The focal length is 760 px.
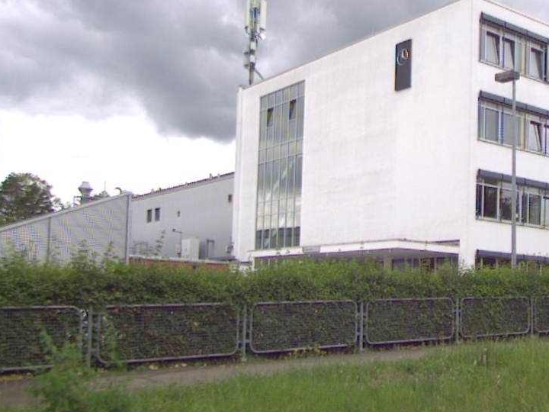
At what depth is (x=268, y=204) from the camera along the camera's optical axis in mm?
52157

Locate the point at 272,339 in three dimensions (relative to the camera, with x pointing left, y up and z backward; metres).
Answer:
(0.01, -2.13, -12.44)

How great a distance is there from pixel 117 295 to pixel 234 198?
43211mm

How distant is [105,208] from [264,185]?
10613 mm

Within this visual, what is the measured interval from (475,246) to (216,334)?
2526cm

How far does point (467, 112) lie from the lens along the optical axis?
35.5 metres

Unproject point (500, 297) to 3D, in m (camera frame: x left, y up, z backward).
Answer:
(-4.81, -1.86, -15.56)

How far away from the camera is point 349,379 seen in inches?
276

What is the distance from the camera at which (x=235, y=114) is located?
54.8 metres

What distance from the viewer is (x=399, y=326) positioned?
1393 centimetres

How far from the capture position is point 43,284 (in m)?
10.4

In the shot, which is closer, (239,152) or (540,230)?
(540,230)

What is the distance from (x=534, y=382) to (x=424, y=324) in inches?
280

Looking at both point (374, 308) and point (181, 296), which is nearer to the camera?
point (181, 296)

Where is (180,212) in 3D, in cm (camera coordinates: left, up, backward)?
(734, -55, -6166)

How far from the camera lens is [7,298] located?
10.1m

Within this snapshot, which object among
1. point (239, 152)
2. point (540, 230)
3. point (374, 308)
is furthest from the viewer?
point (239, 152)

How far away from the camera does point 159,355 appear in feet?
36.6

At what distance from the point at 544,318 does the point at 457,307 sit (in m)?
3.08

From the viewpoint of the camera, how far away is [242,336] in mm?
11993

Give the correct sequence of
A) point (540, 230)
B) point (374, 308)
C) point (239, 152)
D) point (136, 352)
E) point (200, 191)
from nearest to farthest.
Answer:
1. point (136, 352)
2. point (374, 308)
3. point (540, 230)
4. point (239, 152)
5. point (200, 191)

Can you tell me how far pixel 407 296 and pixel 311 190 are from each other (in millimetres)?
32165

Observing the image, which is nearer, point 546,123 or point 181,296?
point 181,296
